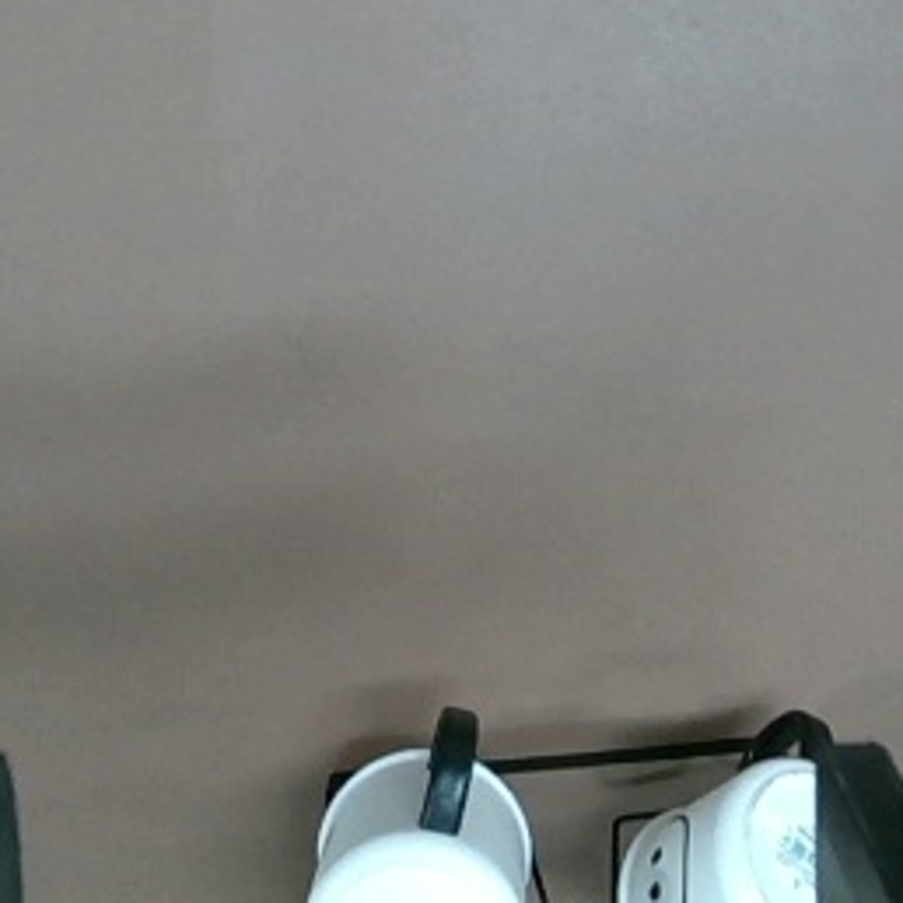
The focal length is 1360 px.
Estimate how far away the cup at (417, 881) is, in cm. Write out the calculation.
True size: about 8.1 cm
Edges: (318, 877), (524, 886)
Apparent size = sqrt((524 - 318)^2 + (886 - 877)^2) = 206 px
Depth = focal length * true size / apparent size = 1360 * 8.1 / 206 = 53.5 cm
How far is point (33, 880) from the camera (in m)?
0.664
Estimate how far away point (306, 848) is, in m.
0.666
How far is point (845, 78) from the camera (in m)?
0.629
